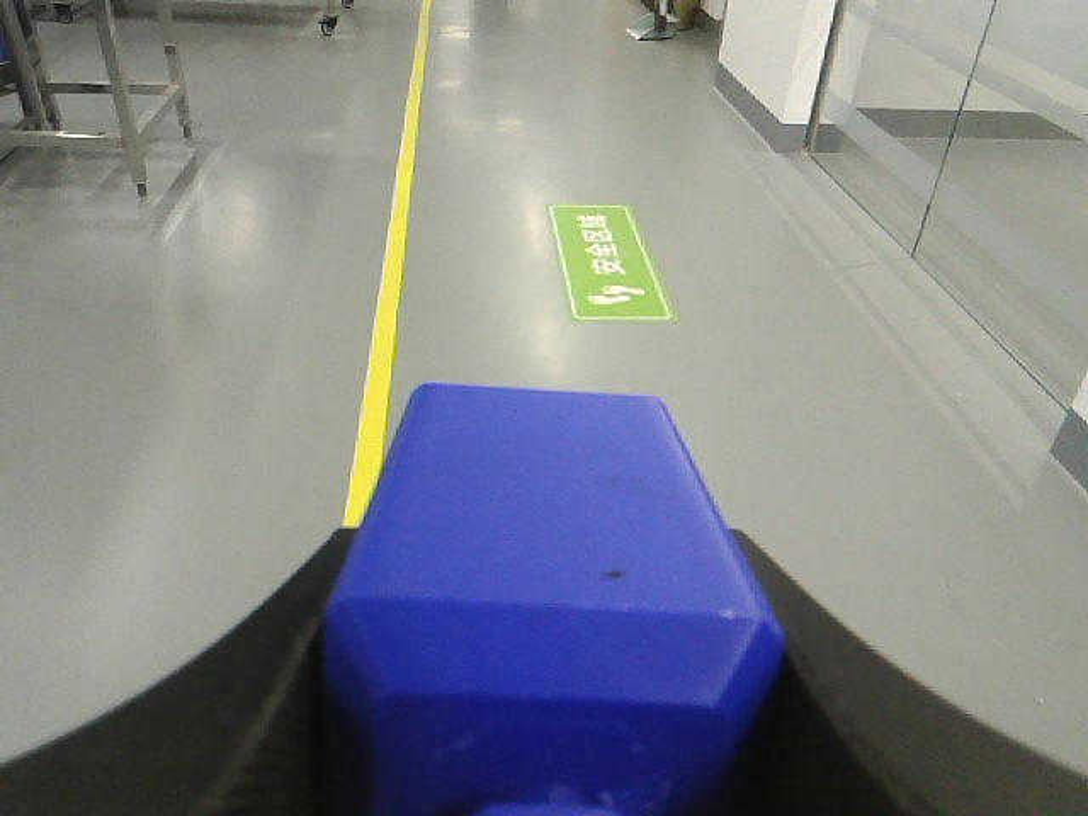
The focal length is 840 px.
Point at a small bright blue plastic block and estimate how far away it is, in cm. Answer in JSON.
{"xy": [553, 629], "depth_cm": 8.7}
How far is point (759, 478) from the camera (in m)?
1.69
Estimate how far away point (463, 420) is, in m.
0.14
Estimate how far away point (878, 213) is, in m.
2.81
